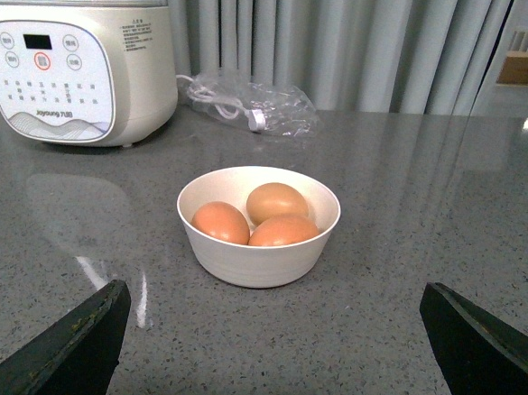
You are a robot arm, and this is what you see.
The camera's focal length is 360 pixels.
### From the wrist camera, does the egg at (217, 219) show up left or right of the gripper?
Left for the egg at (217, 219).

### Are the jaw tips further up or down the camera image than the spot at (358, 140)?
The jaw tips are further down in the camera image.

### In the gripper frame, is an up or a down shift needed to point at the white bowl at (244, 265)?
Move down.

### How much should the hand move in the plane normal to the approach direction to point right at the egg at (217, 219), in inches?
Move the gripper 0.9 in left and 2.5 in down.

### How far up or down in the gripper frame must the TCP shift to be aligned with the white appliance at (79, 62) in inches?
0.6 in up relative to the gripper axis.

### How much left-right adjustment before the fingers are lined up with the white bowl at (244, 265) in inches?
Just about 0.2 in left.

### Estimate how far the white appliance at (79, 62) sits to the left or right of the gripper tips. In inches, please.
Should be 7.2 in left.

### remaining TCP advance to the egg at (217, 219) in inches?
About 5.6 in.

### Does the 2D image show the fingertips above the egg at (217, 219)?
No.

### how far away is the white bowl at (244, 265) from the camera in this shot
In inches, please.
9.2 in or so.

